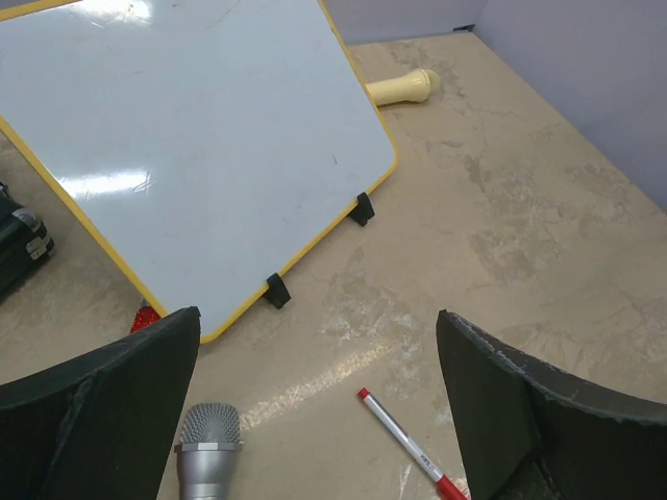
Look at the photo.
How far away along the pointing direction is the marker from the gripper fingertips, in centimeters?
2.1 centimetres.
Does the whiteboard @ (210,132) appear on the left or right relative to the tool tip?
Left.
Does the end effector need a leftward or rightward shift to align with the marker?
Right.
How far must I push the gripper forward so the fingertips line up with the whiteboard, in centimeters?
24.3 centimetres.
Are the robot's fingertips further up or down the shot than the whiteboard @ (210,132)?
Down.
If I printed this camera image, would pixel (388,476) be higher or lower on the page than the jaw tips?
Lower.
